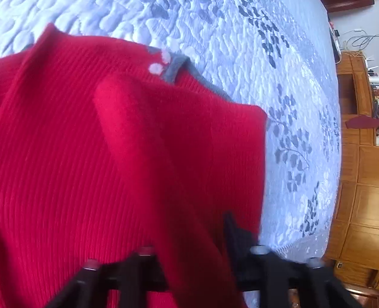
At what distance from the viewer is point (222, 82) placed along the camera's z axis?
21.1 cm

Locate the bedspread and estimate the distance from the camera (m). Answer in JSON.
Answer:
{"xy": [203, 18], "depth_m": 0.194}

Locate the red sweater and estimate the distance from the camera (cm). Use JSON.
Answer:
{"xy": [82, 174], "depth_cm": 10.2}

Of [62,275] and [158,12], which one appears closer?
[62,275]

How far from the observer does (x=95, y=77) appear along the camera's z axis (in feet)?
0.359

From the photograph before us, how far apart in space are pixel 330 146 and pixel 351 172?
1.273m

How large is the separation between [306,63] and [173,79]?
18.63 inches

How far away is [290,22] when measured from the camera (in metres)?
0.370

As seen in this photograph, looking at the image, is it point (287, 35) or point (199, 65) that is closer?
point (199, 65)

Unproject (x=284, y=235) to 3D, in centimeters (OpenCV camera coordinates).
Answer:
(18.7, 15.9, 30.6)

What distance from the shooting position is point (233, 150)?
0.167 m

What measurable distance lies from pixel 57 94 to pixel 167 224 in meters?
0.105

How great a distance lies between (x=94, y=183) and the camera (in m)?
0.106

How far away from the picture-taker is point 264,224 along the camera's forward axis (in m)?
0.263

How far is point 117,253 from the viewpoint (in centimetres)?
10.7

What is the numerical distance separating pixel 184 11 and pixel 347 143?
76.49 inches

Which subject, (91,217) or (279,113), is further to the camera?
(279,113)

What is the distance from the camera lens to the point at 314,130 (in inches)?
15.94

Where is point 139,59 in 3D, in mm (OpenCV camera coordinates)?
(-41, -76, 131)
